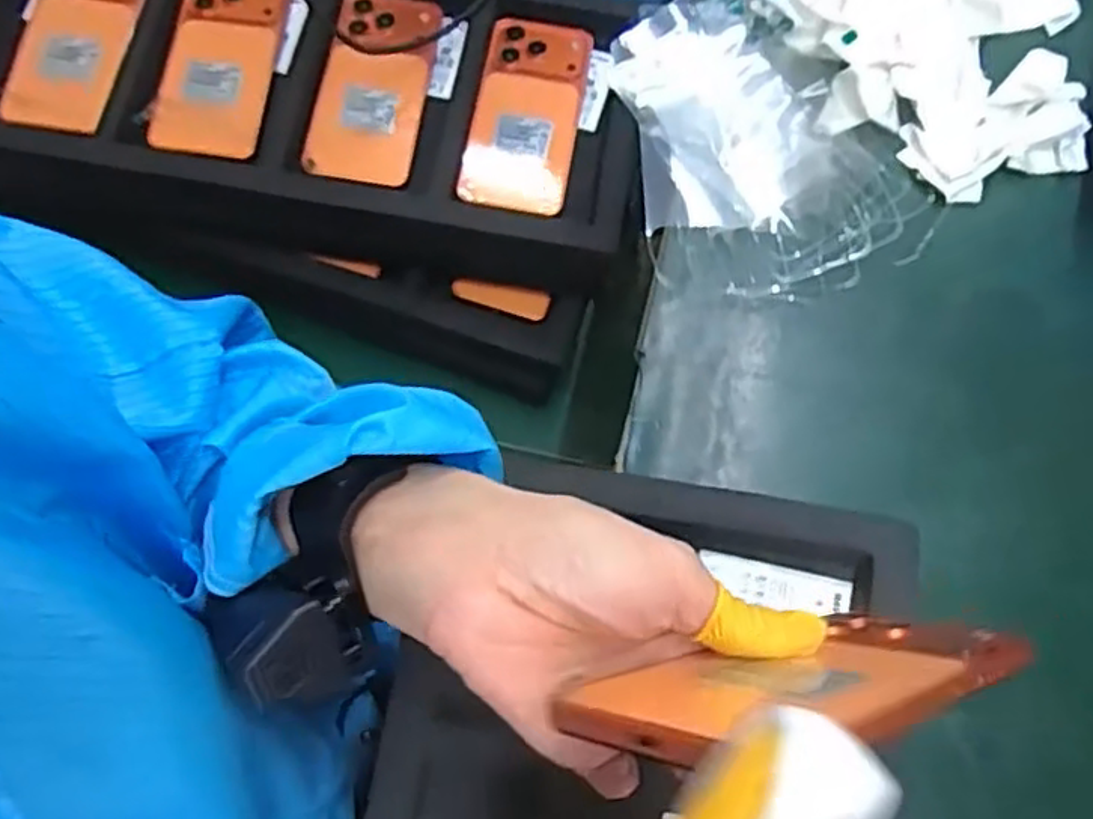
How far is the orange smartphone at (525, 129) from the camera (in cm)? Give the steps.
Opposite edges: (543, 21), (507, 211)
True span across the view ≈ 14.3 cm
Span in the image = √((543 − 507)² + (211 − 21)²) = 193 px
Focal length ≈ 860 px
Distance = focal length × true span ÷ span in the image = 860 × 14.3 ÷ 193 = 63.7 cm
